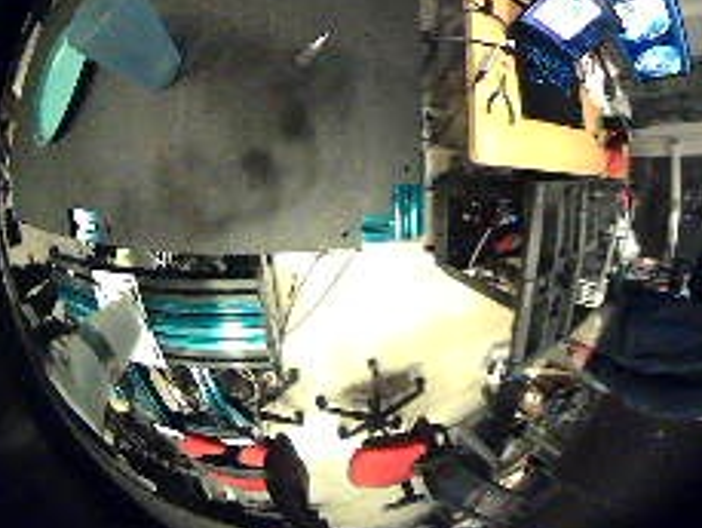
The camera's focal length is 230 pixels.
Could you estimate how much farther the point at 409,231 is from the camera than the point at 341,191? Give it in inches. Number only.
2.5
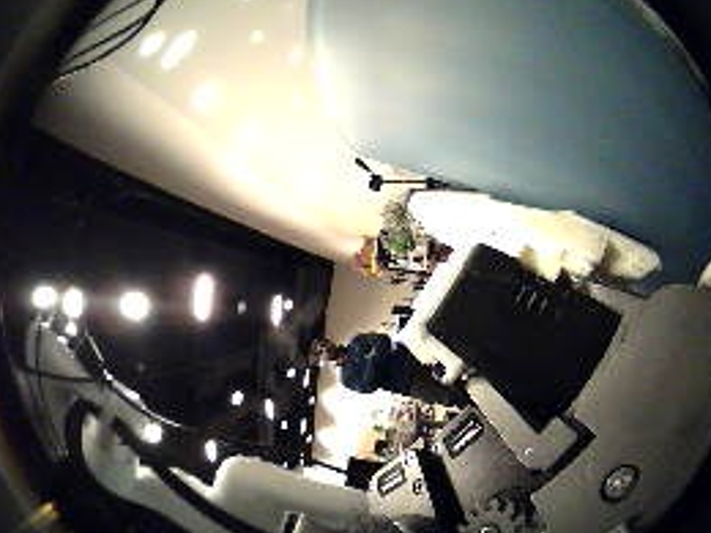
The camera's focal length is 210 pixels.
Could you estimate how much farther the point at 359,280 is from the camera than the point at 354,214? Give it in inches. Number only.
150.2
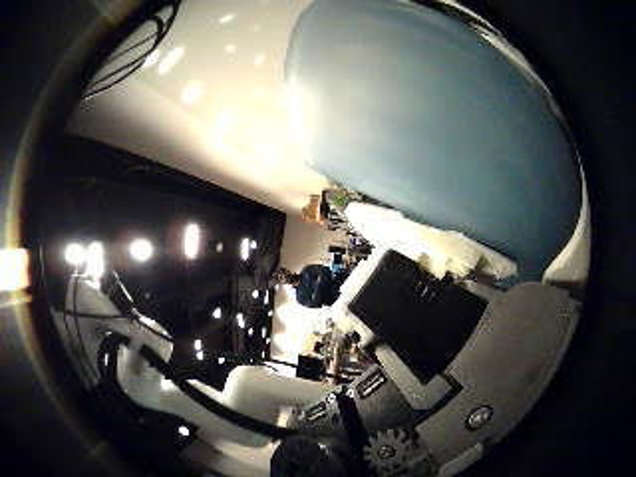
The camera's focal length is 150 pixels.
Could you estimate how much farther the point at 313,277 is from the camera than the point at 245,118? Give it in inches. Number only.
28.5
